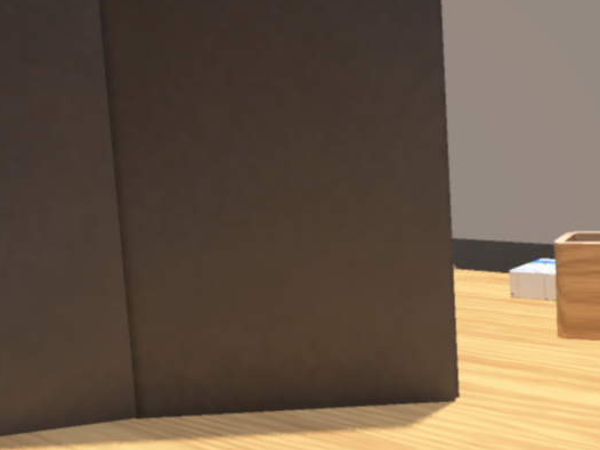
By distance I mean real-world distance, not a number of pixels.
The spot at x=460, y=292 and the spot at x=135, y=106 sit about 48 centimetres from each other.
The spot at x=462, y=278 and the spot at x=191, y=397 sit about 49 centimetres from each other.
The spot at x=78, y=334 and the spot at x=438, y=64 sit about 29 centimetres from each other.
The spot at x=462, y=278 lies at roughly 108 centimetres from the camera.
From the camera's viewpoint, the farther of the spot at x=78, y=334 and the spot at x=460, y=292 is the spot at x=460, y=292.
